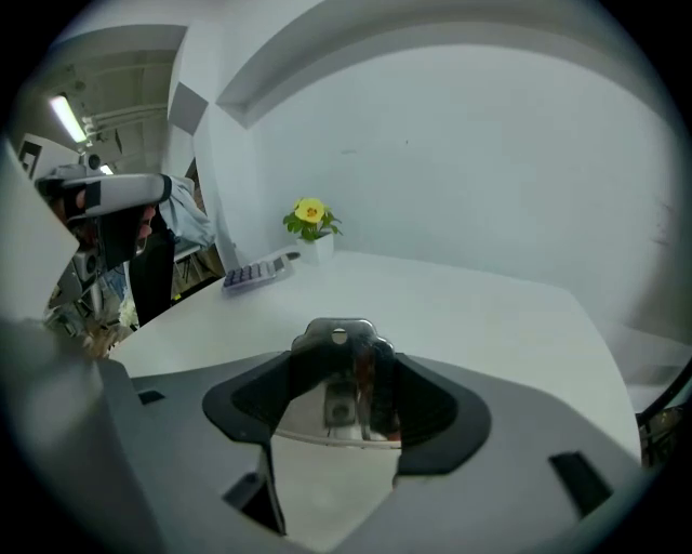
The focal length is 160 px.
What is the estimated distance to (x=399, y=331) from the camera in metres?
0.203

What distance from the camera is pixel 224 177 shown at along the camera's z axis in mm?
591

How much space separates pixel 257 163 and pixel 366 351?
0.917 meters

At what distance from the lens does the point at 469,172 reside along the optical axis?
297 mm

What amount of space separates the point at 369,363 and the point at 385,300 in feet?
0.569

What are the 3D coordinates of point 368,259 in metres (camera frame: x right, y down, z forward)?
(0.051, -0.035, 0.393)

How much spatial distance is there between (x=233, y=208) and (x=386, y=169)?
0.714 metres

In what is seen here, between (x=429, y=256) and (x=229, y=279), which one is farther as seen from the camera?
(x=429, y=256)

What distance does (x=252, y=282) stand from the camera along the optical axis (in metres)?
0.299

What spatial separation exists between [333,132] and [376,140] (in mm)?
152

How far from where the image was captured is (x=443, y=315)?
0.217 m

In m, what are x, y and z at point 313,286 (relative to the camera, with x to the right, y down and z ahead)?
(-0.066, 0.024, 0.309)

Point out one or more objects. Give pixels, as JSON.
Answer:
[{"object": "clip", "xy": [340, 338]}]

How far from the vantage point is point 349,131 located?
0.395 m

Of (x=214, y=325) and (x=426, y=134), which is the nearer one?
(x=214, y=325)

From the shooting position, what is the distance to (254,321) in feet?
0.768

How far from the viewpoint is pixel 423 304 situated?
0.793 feet
